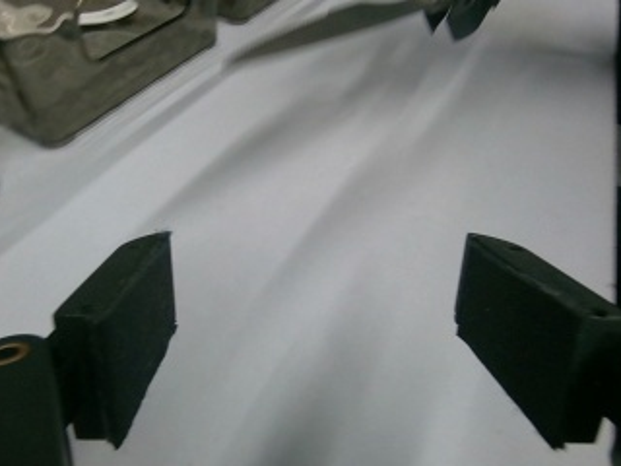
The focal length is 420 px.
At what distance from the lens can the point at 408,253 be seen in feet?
0.637

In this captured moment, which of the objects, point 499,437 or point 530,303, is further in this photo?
point 499,437

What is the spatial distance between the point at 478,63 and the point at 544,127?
0.078 m

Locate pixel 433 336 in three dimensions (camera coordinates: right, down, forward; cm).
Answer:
(4.8, 4.1, 16.8)

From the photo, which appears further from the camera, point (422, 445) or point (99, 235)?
point (99, 235)

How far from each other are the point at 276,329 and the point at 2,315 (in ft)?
0.333

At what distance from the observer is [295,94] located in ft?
0.873

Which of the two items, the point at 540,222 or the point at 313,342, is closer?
the point at 313,342

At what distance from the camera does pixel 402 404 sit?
0.490ft

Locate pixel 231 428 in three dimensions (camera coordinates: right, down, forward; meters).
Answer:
(-0.026, 0.064, 0.135)

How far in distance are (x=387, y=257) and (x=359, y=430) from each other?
0.076 metres

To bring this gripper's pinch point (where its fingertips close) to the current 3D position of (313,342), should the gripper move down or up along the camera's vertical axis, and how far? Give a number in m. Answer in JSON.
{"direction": "down", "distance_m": 0.034}

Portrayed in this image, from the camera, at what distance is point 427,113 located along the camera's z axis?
27.1 cm

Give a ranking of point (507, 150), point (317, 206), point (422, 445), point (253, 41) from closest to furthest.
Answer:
point (422, 445), point (317, 206), point (507, 150), point (253, 41)

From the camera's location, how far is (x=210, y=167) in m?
0.212

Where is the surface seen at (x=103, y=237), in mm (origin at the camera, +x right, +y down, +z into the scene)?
(-89, 2, 175)

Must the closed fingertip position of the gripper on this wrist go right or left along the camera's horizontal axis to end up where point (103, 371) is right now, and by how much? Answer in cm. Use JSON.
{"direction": "left", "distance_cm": 3.4}

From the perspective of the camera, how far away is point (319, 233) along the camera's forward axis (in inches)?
7.64

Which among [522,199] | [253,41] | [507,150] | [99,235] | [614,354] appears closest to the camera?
[614,354]

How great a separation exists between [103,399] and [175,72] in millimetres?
241

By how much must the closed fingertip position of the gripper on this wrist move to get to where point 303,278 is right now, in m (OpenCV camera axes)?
(-0.004, 0.012, 0.063)

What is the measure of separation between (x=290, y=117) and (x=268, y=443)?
0.178 metres

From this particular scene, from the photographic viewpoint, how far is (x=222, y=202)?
7.80 inches

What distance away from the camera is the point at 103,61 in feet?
0.682

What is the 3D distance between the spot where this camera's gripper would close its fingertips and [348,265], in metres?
0.073

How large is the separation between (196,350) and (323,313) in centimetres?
5.0

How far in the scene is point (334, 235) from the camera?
0.639 ft
